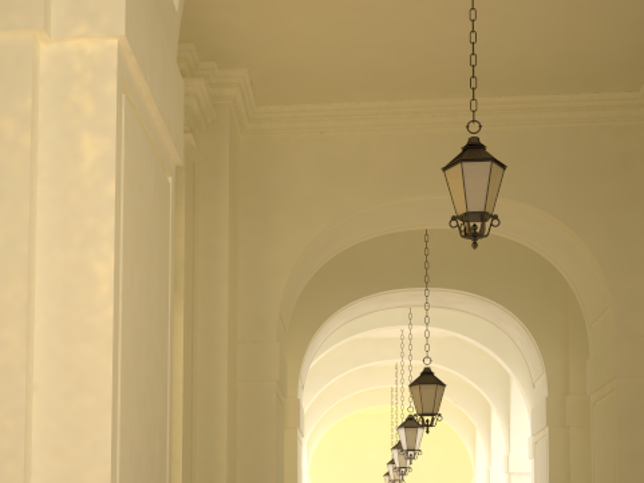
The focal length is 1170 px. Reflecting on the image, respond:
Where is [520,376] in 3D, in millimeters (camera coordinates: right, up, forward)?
(3733, -2550, 22455)

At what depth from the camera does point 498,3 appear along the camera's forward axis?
1125 centimetres

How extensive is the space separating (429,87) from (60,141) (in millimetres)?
8865

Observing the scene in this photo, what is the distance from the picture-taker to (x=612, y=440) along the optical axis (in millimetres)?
12732

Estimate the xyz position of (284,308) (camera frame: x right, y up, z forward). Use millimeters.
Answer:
(-427, -758, 13542)

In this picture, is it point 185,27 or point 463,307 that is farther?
point 463,307

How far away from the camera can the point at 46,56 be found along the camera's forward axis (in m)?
4.59

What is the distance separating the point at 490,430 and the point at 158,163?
2534cm

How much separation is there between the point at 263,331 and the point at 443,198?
249cm

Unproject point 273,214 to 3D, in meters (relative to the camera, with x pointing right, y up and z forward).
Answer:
(-0.54, 0.29, 13.28)

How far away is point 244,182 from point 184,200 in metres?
1.96

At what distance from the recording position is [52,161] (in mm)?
4482

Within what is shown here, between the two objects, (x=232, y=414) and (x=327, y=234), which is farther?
(x=327, y=234)

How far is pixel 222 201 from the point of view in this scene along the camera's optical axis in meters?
12.3

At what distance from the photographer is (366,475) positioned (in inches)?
1523

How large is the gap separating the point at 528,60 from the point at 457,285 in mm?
5692

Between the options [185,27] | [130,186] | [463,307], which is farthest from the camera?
[463,307]

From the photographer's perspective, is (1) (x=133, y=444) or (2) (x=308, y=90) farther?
(2) (x=308, y=90)

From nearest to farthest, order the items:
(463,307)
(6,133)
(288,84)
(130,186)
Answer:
1. (6,133)
2. (130,186)
3. (288,84)
4. (463,307)

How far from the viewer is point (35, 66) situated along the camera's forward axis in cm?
452

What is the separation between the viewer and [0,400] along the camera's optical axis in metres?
4.14

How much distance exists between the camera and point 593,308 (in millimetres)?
13725

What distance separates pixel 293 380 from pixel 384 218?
13.7ft
